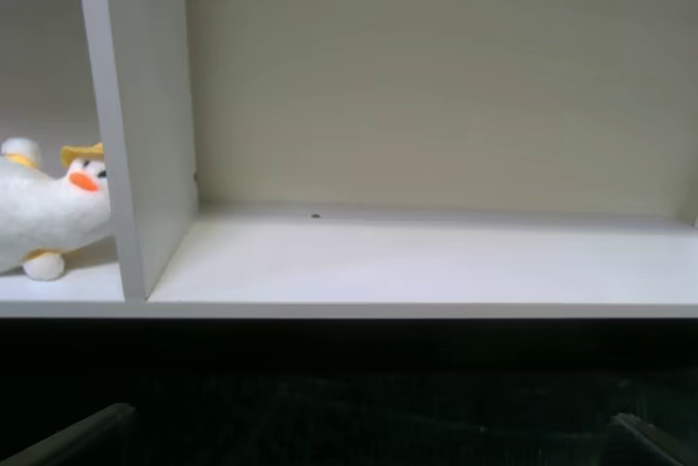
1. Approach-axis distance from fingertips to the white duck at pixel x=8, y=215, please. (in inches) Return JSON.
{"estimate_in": 7.7}
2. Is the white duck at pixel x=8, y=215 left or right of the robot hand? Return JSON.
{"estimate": "left"}
